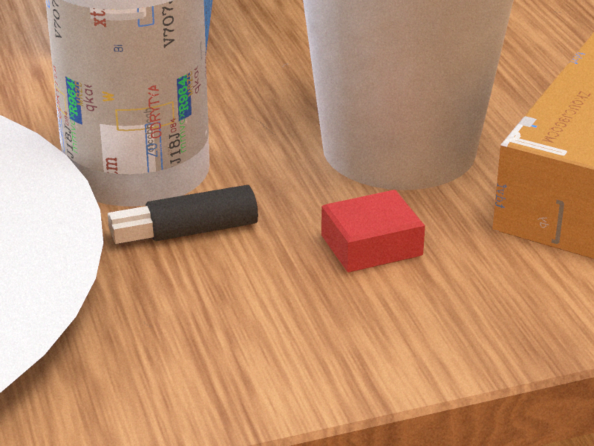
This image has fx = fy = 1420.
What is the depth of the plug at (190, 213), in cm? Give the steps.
True size ~ 5.7 cm
Edge pixels: (109, 228), (256, 202)
Size in the image = sqrt((256 - 109)**2 + (228 - 202)**2) = 149 px
Depth = focal length * true size / size in the image = 1420 * 5.7 / 149 = 54.3 cm
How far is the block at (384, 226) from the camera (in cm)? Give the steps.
True size ~ 3.7 cm
Edge pixels: (325, 240), (419, 219)
Size in the image = sqrt((419 - 325)**2 + (240 - 219)**2) = 96 px
Depth = focal length * true size / size in the image = 1420 * 3.7 / 96 = 54.7 cm
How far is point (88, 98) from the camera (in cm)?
53.6
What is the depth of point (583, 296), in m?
0.511
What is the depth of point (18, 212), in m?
0.535
